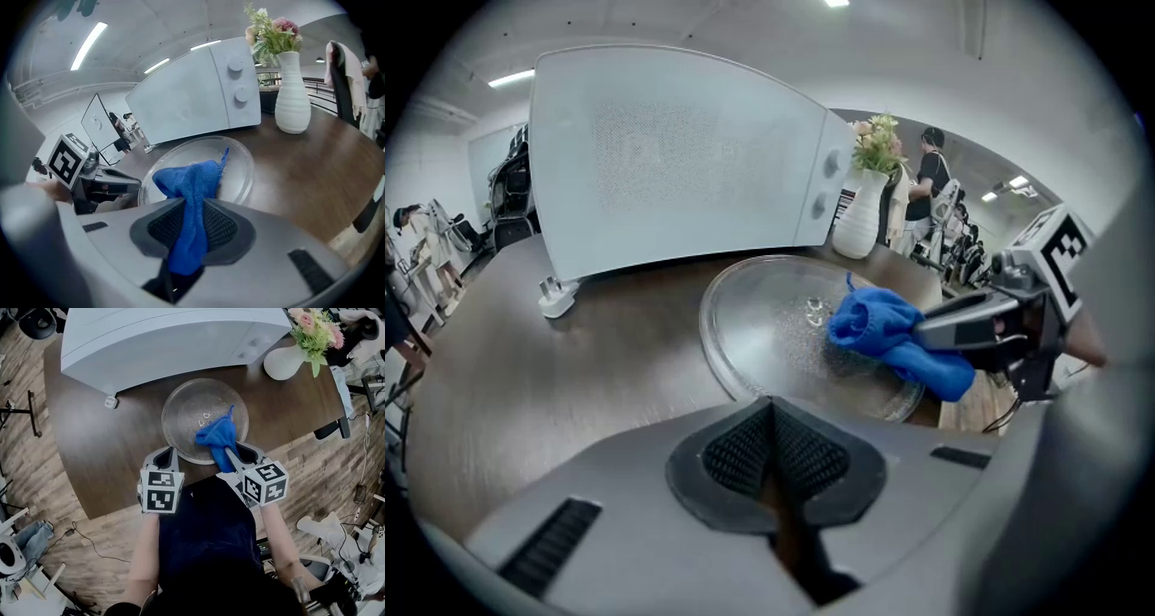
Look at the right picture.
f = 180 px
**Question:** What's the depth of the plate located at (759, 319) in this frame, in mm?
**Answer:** The depth is 176 millimetres.

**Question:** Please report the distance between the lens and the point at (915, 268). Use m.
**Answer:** It's about 0.54 metres away.

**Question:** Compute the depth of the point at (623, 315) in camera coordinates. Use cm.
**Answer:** The depth is 15 centimetres.

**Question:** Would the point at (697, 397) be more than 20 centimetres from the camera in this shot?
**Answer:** no

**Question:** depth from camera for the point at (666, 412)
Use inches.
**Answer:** About 4 inches.

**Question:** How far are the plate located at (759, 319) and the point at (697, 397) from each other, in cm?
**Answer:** Looks like 9 centimetres.

